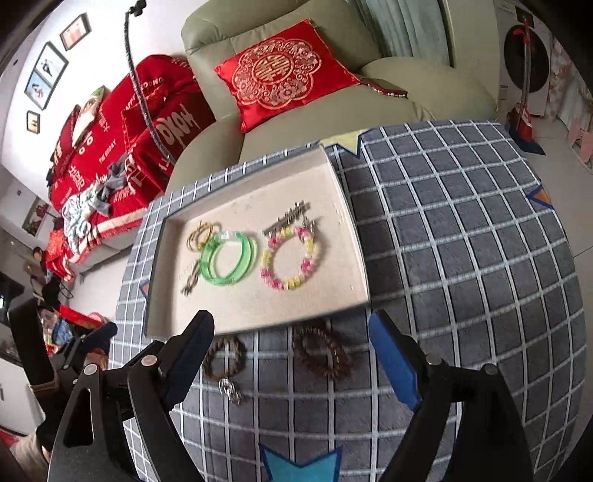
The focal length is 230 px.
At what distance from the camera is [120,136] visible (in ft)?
3.600

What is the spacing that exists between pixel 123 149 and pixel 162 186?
0.868 meters

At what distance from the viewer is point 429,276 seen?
185 millimetres

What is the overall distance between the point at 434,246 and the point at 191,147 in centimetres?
74.1

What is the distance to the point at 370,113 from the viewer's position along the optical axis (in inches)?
17.14

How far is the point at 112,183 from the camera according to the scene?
92.5 cm

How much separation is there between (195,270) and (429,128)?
0.398 m

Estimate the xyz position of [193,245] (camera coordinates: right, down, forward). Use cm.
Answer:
(-15.0, -1.2, 33.2)

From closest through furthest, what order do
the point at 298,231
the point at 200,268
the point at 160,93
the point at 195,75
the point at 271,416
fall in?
the point at 271,416
the point at 298,231
the point at 200,268
the point at 195,75
the point at 160,93

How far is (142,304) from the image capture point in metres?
0.339

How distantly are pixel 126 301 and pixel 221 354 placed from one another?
283mm

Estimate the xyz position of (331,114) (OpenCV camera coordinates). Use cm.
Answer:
(10.5, -35.2, 49.5)

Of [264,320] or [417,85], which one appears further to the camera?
[417,85]

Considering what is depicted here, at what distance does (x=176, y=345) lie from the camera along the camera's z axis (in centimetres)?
7.9

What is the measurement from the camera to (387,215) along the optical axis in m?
0.230

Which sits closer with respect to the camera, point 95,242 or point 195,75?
point 195,75

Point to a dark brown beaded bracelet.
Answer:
(322, 352)

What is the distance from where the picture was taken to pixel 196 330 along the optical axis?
91 mm
